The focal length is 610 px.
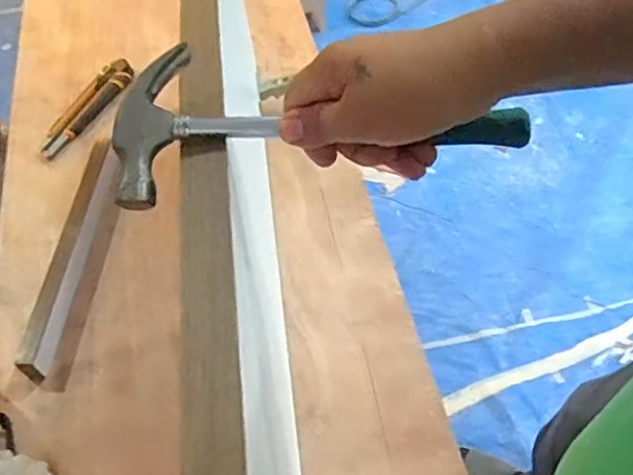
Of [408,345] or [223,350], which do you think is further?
[408,345]

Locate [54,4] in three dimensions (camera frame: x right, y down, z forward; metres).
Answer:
(-0.453, -0.402, 1.063)

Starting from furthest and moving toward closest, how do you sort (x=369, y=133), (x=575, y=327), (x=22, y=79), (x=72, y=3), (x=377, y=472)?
(x=575, y=327), (x=72, y=3), (x=22, y=79), (x=377, y=472), (x=369, y=133)

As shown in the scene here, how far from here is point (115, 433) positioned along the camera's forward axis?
0.606 metres

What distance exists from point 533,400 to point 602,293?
0.336m

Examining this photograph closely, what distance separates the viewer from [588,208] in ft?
5.342

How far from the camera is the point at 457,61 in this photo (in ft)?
1.004

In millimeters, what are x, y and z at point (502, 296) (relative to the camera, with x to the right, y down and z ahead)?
(453, 143, 1498)

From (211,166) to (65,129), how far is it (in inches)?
22.18

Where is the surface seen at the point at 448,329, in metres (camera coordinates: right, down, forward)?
(0.312, 0.218, 1.454)

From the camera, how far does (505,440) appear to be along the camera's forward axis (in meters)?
1.273

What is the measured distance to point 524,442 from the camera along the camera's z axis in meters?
1.264

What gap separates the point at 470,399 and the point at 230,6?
3.131 ft

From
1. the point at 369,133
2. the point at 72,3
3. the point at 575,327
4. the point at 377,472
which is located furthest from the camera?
the point at 575,327

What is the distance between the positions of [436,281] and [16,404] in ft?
3.583

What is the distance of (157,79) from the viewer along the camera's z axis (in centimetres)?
38.1

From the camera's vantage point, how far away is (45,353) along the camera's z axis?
2.133 ft

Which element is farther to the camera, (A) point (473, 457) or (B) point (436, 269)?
(B) point (436, 269)

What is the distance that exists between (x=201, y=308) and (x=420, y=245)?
1319mm

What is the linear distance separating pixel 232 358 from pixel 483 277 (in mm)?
1315

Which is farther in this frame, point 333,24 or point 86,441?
point 333,24

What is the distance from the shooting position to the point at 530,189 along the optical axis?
1673 mm

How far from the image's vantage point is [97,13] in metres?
1.034
